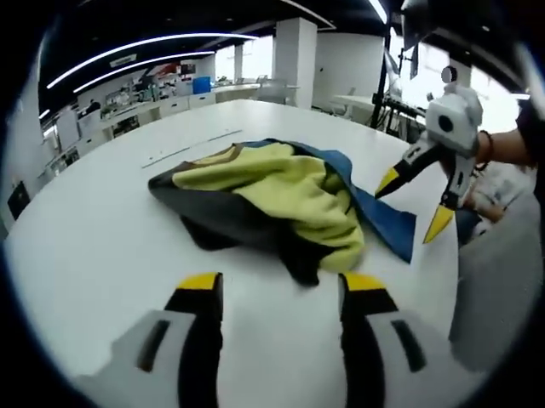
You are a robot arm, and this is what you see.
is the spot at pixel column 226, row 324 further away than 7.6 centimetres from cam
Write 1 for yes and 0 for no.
1

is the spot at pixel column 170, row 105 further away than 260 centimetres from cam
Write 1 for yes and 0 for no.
0

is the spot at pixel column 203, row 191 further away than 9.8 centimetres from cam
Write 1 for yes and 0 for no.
1

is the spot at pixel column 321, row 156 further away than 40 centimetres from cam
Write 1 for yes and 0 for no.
0

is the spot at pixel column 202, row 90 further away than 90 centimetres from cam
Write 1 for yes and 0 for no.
1

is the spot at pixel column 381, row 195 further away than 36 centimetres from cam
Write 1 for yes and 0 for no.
0

